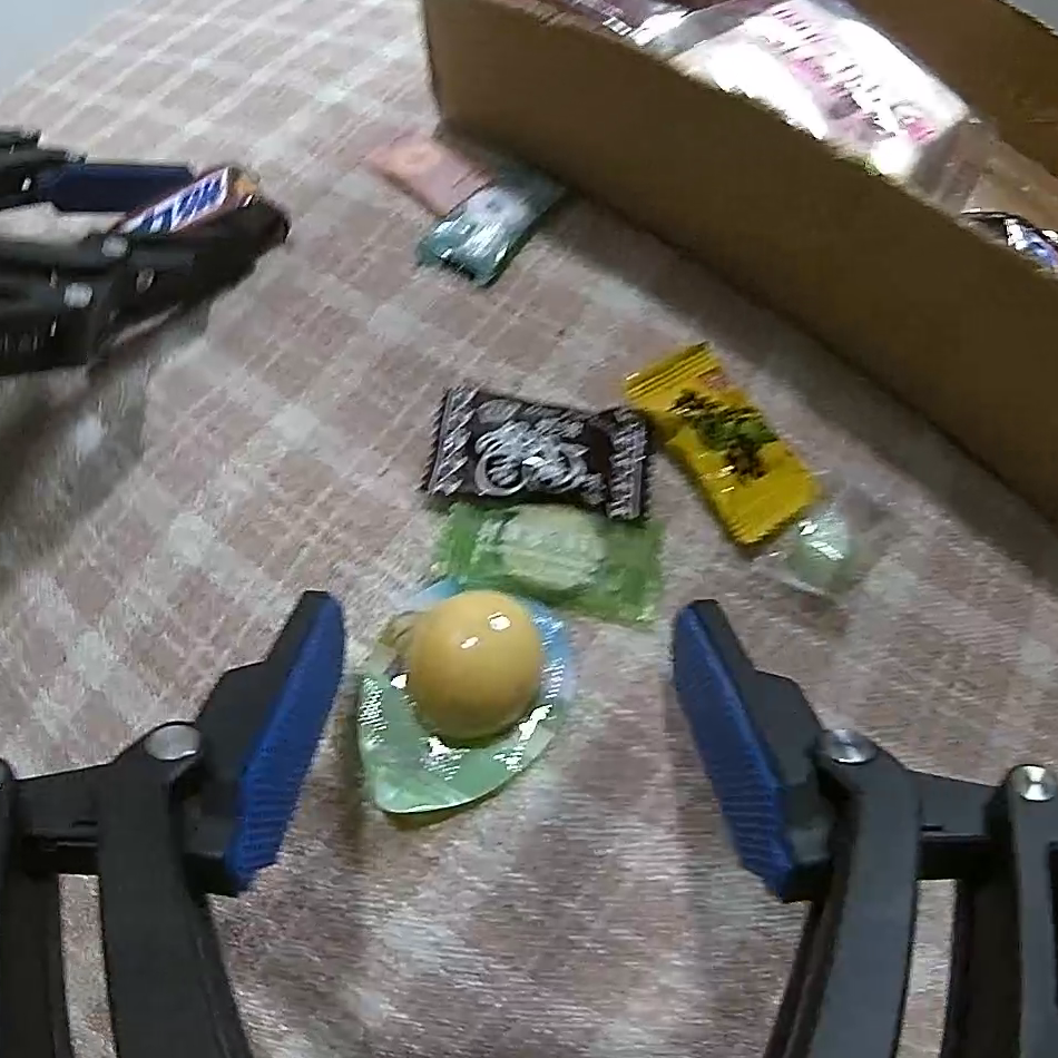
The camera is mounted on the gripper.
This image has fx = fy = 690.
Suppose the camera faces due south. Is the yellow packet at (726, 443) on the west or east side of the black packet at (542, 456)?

west

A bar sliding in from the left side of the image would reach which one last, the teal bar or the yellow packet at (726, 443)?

the yellow packet

